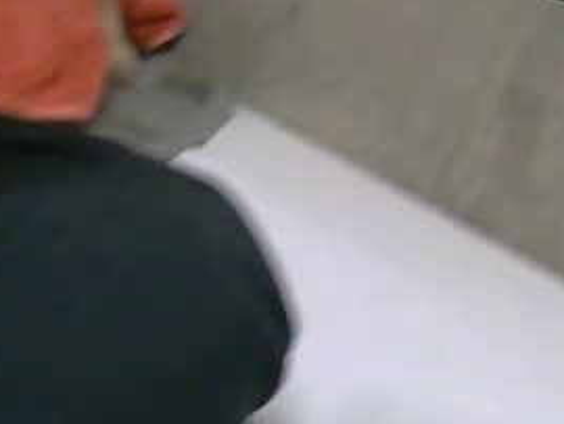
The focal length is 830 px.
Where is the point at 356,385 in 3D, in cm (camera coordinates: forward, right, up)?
(37.8, 3.5, -8.1)

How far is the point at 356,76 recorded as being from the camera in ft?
2.431

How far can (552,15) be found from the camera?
2.095ft

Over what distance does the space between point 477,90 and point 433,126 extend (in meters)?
0.048

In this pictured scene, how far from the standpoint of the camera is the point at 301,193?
2.009 ft

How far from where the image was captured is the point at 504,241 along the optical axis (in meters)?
0.678

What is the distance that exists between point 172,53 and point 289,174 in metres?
0.227

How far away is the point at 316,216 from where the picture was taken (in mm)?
577

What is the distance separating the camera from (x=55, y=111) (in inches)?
21.25

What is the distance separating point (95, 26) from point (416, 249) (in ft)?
0.942

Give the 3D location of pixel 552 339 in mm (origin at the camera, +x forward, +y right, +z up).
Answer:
(517, 174, -82)

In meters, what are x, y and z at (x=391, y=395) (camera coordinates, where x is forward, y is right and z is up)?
(0.379, 0.051, -0.086)

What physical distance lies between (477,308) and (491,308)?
0.050 ft

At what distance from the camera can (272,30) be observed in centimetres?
78.5

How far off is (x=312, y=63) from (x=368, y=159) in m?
0.104

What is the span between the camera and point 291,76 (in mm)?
779

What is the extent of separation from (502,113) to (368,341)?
31.5 centimetres

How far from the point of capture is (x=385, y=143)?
0.732m
